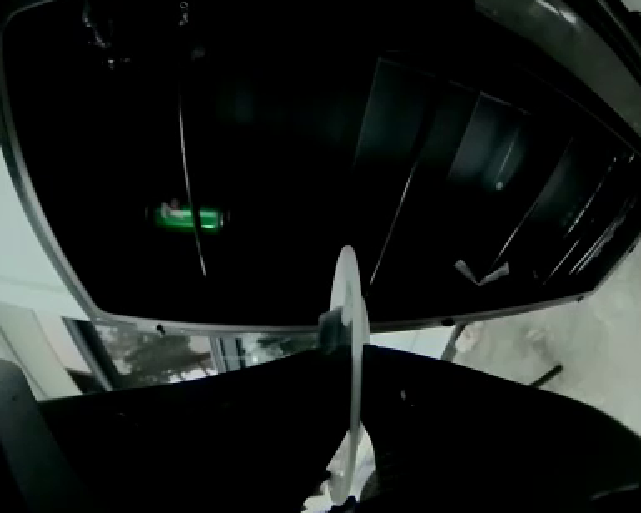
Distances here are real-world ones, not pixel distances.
Query: Point (462,112) is how far from point (490,140)?
Result: It comes to 115mm.
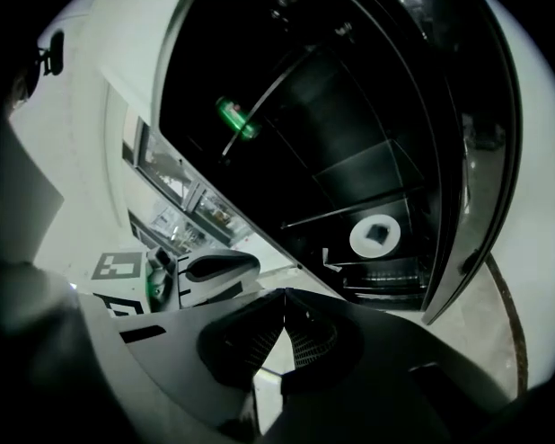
Query: The green can at pixel (235,118) is how far from point (394,297)?
Result: It comes to 843mm.
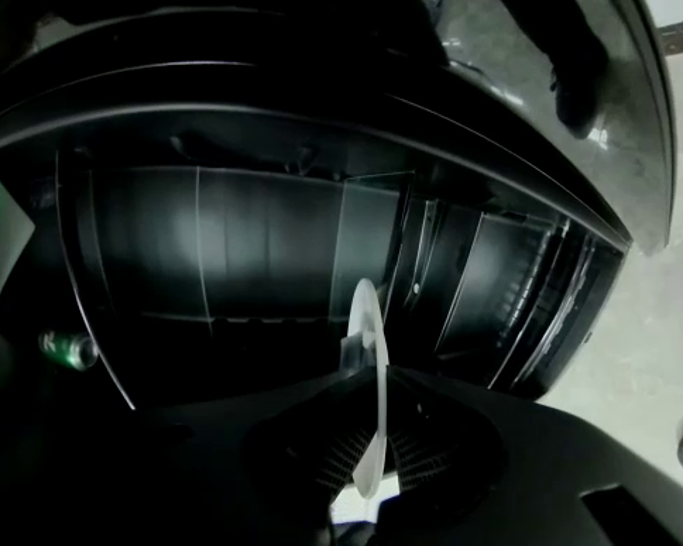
Query: The fridge at pixel (258,237) is how far from point (198,233)?
Result: It comes to 98mm.
